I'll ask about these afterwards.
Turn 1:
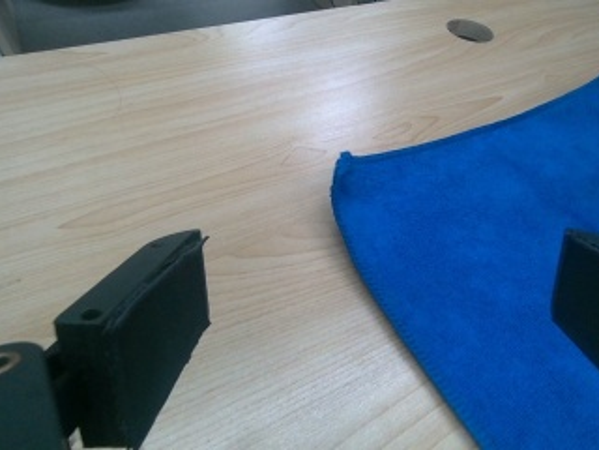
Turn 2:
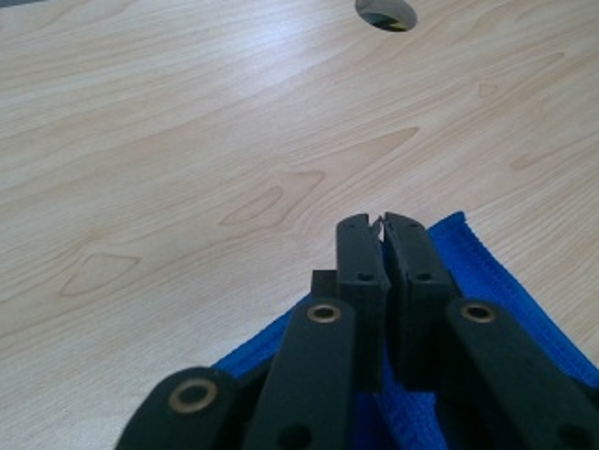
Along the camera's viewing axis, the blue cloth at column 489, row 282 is eight inches out.
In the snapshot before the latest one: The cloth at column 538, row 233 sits nine inches from the camera.
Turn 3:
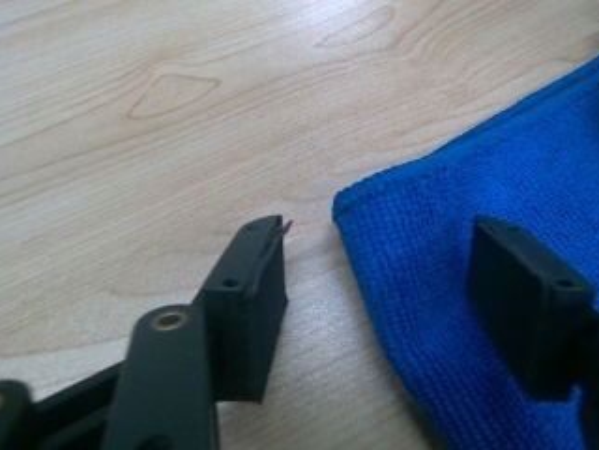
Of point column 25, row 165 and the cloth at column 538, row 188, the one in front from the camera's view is the cloth at column 538, row 188.
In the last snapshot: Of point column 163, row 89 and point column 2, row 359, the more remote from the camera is point column 163, row 89.
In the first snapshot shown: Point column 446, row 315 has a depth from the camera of eight inches.
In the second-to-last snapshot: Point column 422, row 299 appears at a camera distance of three inches.
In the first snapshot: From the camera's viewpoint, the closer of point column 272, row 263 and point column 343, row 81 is point column 272, row 263.
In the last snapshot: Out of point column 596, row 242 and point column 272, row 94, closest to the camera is point column 596, row 242.
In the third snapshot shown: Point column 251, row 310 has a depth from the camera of three inches.
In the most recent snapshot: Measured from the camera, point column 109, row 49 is six inches away.
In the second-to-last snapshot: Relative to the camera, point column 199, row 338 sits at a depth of seven inches.
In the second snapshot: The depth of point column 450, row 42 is twelve inches.
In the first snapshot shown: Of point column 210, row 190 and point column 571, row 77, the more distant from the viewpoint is point column 571, row 77.
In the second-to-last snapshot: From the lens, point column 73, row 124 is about eight inches away.
